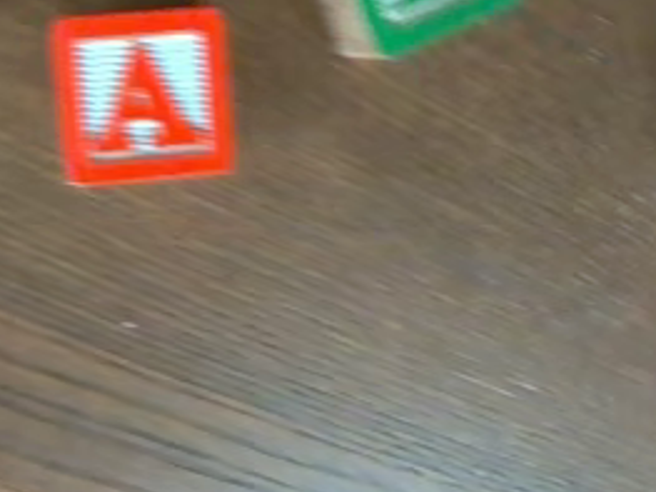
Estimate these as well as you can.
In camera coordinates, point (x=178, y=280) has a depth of 18.1 cm.
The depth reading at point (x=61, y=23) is 13.5 cm.
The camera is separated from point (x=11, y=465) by 18.2 cm.
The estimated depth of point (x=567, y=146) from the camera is 19.5 cm.
